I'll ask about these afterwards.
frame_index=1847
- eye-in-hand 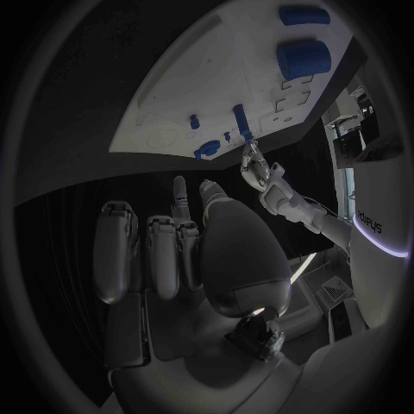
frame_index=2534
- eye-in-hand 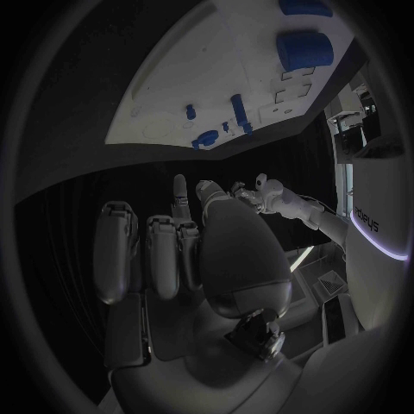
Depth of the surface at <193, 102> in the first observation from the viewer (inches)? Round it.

5 in

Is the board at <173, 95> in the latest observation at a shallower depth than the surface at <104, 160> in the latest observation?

yes

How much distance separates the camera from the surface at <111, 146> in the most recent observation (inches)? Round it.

7 in

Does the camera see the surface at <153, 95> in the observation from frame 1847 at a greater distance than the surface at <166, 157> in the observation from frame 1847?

no

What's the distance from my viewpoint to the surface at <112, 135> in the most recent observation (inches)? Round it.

5 in

